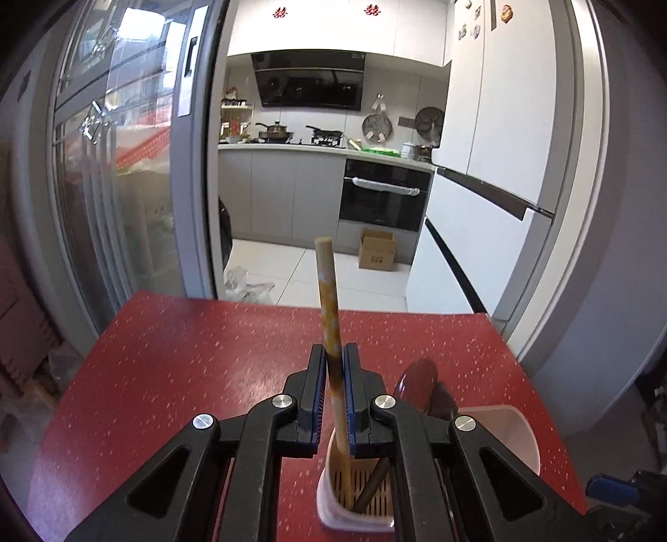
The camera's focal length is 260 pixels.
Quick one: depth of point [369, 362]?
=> ~37 cm
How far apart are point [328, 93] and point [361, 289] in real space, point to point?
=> ~163 cm
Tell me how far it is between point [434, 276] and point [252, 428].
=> ~104 cm
